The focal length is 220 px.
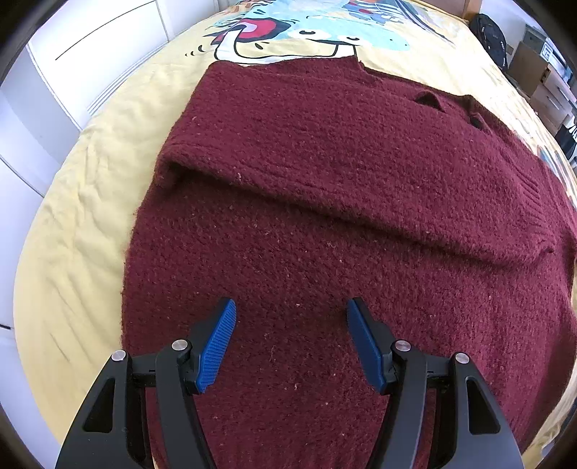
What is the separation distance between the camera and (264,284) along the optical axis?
12.3 centimetres

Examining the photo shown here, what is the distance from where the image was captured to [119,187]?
0.169 metres

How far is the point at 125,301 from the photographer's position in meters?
0.116

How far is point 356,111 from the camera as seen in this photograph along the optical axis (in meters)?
0.154

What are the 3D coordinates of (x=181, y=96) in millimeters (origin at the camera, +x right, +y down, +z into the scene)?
(-138, -189, 212)

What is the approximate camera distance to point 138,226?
0.134 m

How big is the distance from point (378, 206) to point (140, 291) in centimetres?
16.0

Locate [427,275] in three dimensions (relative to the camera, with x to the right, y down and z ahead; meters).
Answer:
(0.086, 0.020, 0.119)

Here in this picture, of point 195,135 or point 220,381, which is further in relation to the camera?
point 195,135

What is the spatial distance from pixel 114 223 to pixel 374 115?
24.4 cm

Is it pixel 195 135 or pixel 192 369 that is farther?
pixel 195 135

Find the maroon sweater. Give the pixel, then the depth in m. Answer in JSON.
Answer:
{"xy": [325, 188], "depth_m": 0.129}

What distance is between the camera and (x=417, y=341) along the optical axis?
4.24 inches

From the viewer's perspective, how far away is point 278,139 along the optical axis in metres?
0.146

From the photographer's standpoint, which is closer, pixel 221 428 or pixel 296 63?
pixel 221 428

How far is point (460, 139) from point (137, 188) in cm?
30.1

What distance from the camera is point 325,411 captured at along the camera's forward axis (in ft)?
0.333

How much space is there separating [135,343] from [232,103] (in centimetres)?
19.9
